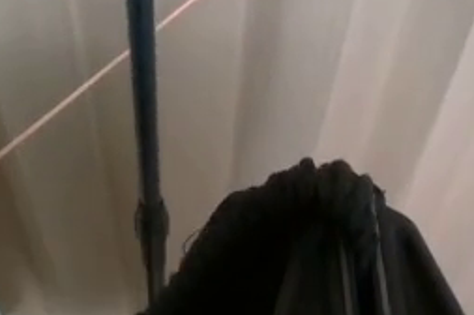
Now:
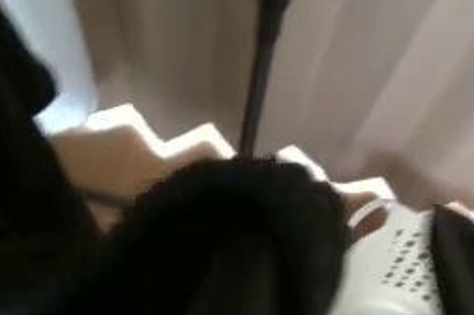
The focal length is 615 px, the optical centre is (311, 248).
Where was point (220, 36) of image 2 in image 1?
[122, 248]
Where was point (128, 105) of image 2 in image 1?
out of view
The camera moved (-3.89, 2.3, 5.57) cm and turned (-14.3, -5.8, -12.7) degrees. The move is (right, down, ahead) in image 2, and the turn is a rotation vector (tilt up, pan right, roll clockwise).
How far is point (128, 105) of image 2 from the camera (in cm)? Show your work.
Match in image 1: out of view, so can't triangulate
Depth by eye ≈ 136.9 cm
